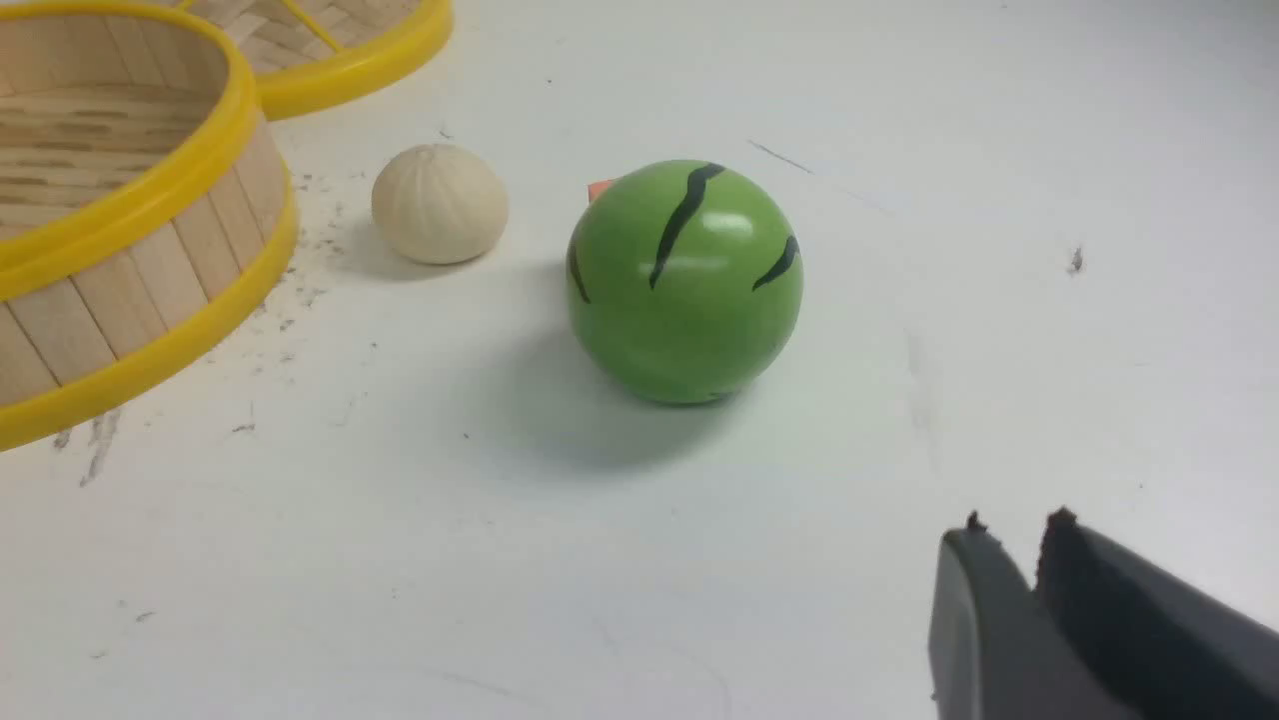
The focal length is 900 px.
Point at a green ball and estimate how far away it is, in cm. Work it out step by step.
Location: (685, 266)
Endpoints: (684, 160), (684, 403)
Span in the image = 403 - 160 = 243 px
Actual span: about 7.4 cm
Depth = focal length * actual span / span in the image = 900 * 7.4 / 243 = 27.4 cm
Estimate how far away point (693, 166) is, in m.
0.274
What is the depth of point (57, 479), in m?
0.291
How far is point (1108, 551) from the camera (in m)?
0.100
